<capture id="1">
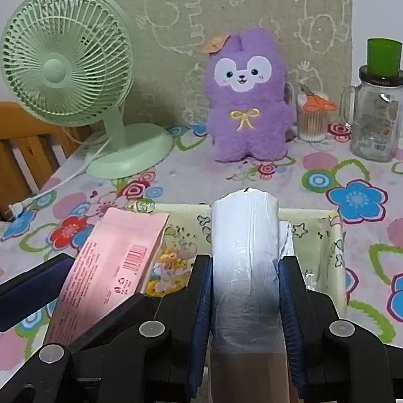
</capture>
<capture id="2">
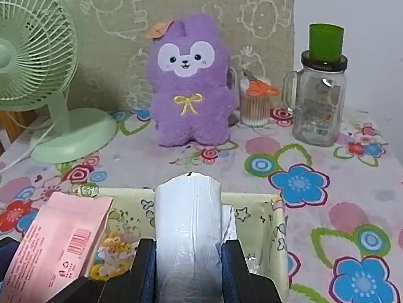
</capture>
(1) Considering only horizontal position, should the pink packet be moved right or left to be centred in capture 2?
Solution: right
